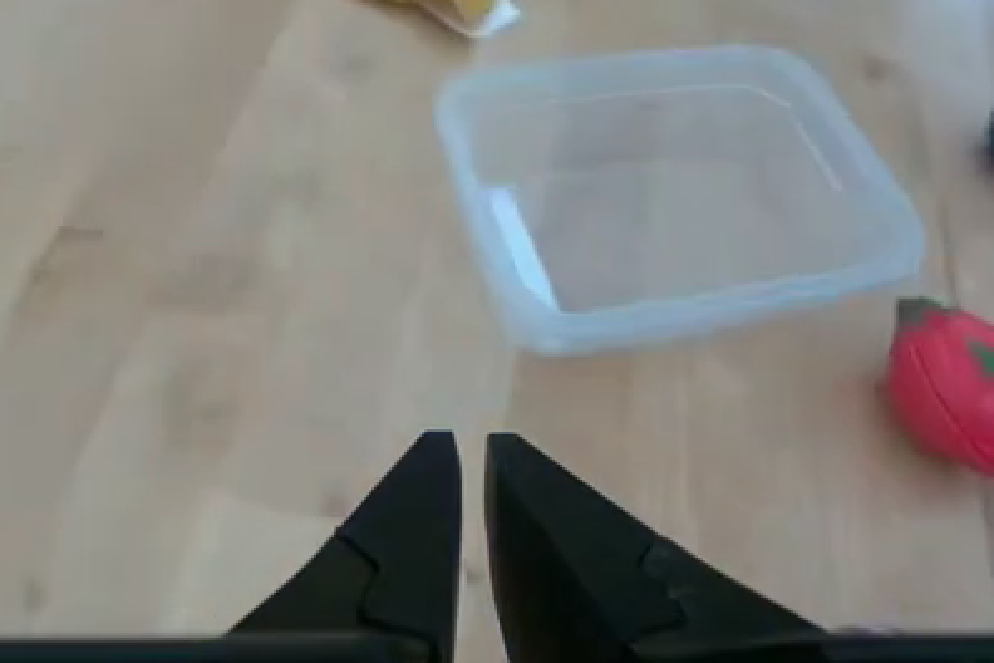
Quick one: fingertip distance to the large red strawberry at (975, 400)? A rough figure will do.
My estimate: 27 cm.
